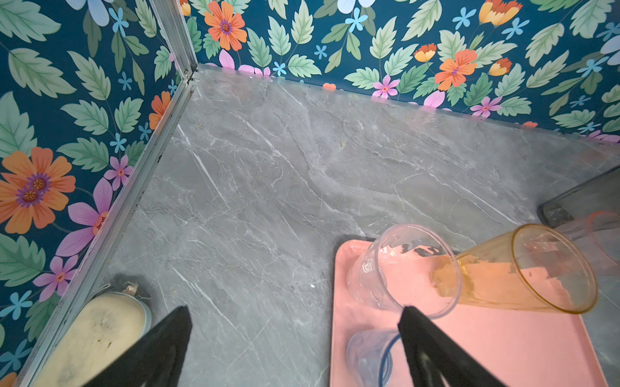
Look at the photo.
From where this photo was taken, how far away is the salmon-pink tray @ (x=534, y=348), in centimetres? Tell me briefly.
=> 31.3 cm.
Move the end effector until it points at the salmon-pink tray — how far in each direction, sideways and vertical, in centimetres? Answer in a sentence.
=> I'd say 34.0 cm to the right and 23.9 cm down.
